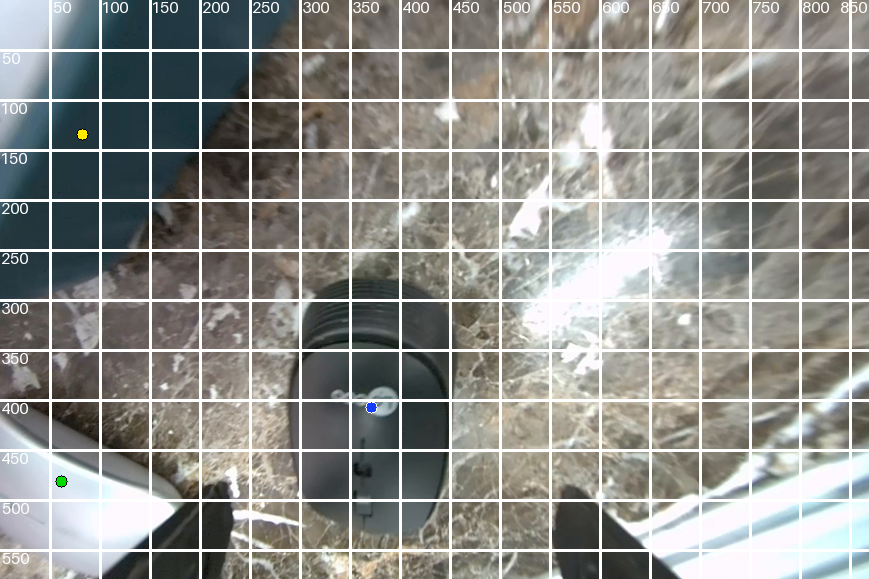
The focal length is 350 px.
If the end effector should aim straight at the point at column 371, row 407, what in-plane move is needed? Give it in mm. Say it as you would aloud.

Left: six millimetres and up: thirteen millimetres

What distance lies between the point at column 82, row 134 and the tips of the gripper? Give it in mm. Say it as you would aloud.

One hundred eight millimetres

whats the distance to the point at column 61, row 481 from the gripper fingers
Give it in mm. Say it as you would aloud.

One hundred forty-five millimetres

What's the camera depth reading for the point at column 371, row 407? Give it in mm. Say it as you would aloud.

One hundred eight millimetres

